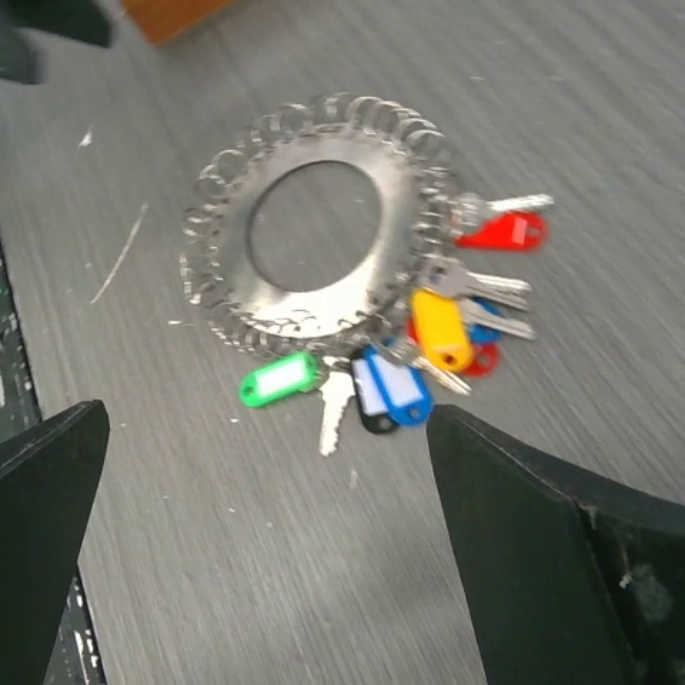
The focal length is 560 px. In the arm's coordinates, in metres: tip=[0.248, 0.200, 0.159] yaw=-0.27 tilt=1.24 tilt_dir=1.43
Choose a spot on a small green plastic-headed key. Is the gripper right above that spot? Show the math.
Small green plastic-headed key: pixel (291, 374)
Going straight down, the gripper lands at: (374, 478)
Offset right in the picture ≈ -0.041 m
Offset up in the picture ≈ 0.057 m
Picture right, in the arm's axes = (cos(yaw), sin(yaw)) = (cos(-0.27), sin(-0.27)) = (0.964, -0.267)
Picture up, in the arm's axes = (-sin(yaw), cos(yaw)) = (0.267, 0.964)
Move = offset right · picture right + offset up · picture up = -0.041 · (0.964, -0.267) + 0.057 · (0.267, 0.964) = (-0.024, 0.066) m
Target = tip + move = (0.248, 0.200) + (-0.024, 0.066) = (0.224, 0.266) m
Distance to move = √((-0.024)² + 0.066²) = 0.070 m
Lined up (within 0.02 m)? 0.070 ≥ 0.02, so no
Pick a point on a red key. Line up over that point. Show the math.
Red key: pixel (485, 363)
Going straight down, the gripper lands at: (374, 478)
Offset right in the picture ≈ 0.059 m
Offset up in the picture ≈ 0.053 m
Picture right, in the arm's axes = (cos(yaw), sin(yaw)) = (cos(-0.27), sin(-0.27)) = (0.964, -0.267)
Picture up, in the arm's axes = (-sin(yaw), cos(yaw)) = (0.267, 0.964)
Move = offset right · picture right + offset up · picture up = 0.059 · (0.964, -0.267) + 0.053 · (0.267, 0.964) = (0.071, 0.035) m
Target = tip + move = (0.248, 0.200) + (0.071, 0.035) = (0.319, 0.235) m
Distance to move = √(0.071² + 0.035²) = 0.079 m
Lined up before moving (within 0.02 m)? 0.079 ≥ 0.02, so no
